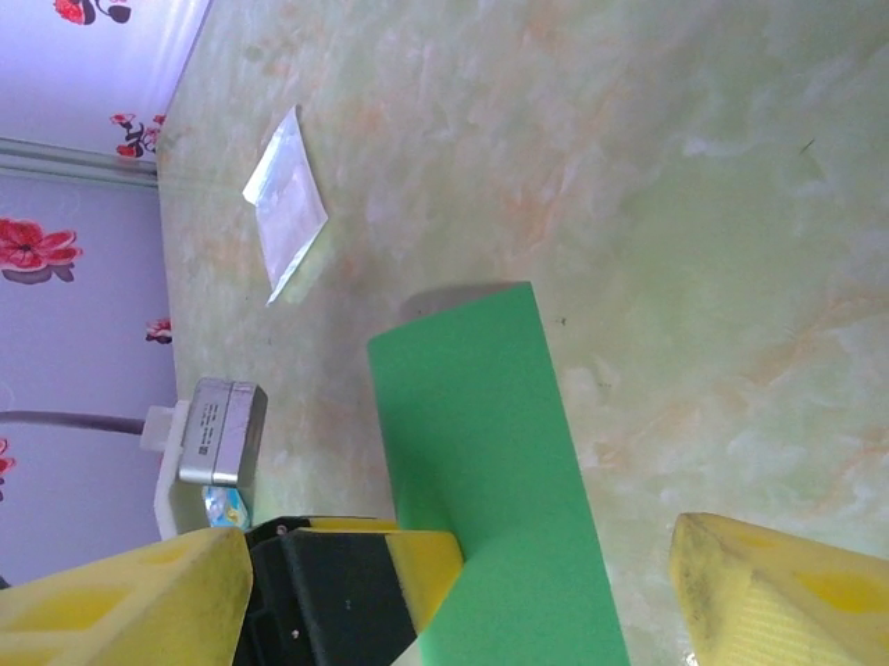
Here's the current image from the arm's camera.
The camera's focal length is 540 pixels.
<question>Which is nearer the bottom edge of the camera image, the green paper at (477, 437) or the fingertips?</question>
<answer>The fingertips</answer>
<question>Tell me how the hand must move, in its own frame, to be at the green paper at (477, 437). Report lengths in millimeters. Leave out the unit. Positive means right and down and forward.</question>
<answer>(11, 73, 133)</answer>
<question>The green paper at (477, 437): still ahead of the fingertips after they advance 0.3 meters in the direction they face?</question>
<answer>No</answer>
